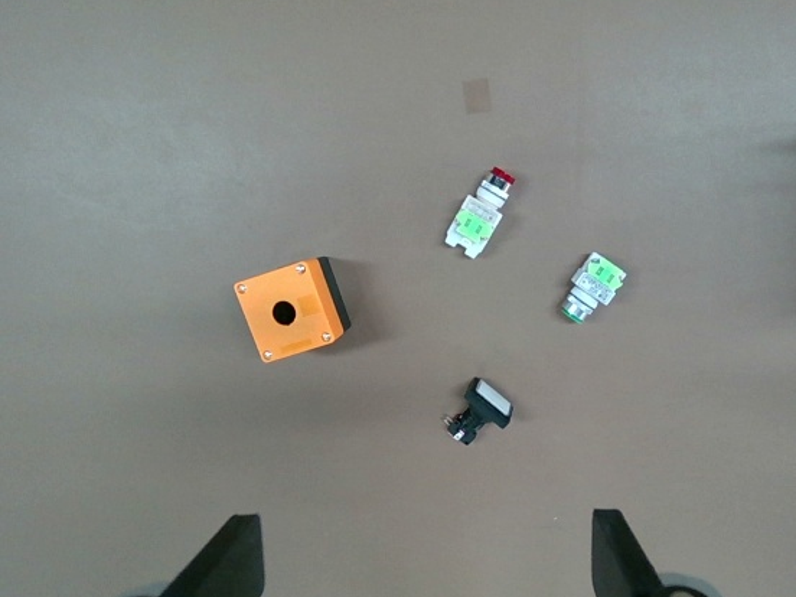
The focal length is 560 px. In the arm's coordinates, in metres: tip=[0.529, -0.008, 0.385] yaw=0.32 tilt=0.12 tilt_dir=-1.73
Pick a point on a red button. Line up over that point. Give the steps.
Red button: at (476, 214)
Spot straight below the gripper: (478, 298)
Gap right in the picture: about 0.001 m
Gap up in the picture: about 0.082 m
Picture right, in the arm's axes = (cos(yaw), sin(yaw)) = (cos(0.32), sin(0.32)) = (0.949, 0.315)
Picture up, in the arm's axes = (-sin(yaw), cos(yaw)) = (-0.315, 0.949)
Move = gap right * picture right + gap up * picture up = 0.001 * (0.949, 0.315) + 0.082 * (-0.315, 0.949) = (-0.025, 0.078) m
Goal = tip + move = (0.529, -0.008) + (-0.025, 0.078) = (0.504, 0.070) m
Distance to move = sqrt((-0.025)^2 + 0.078^2) = 0.082 m
Lined up before the move (within 0.02 m)? 0.082 >= 0.02, so no
